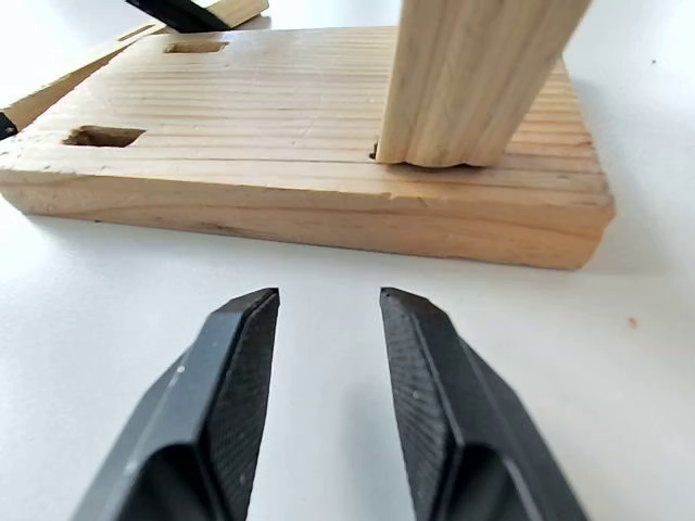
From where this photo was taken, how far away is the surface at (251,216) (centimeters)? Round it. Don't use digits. Thirteen centimetres.
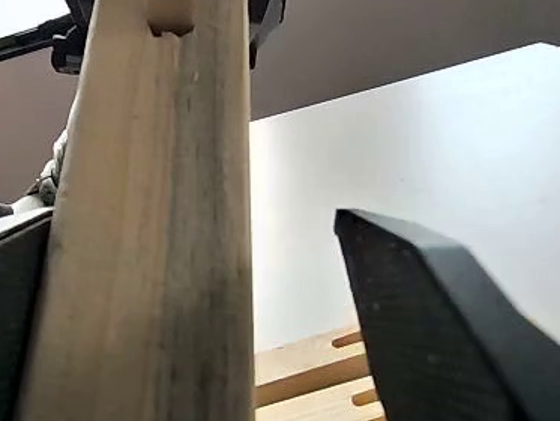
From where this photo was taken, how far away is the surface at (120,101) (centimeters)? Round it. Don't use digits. Eleven centimetres.
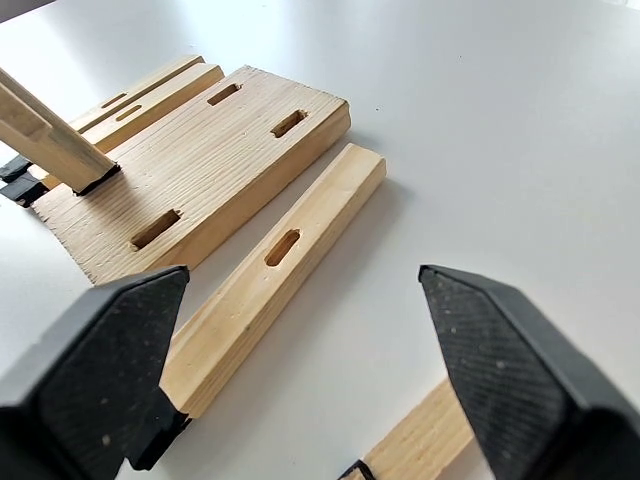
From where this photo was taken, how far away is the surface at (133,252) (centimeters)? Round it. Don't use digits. Nineteen centimetres.
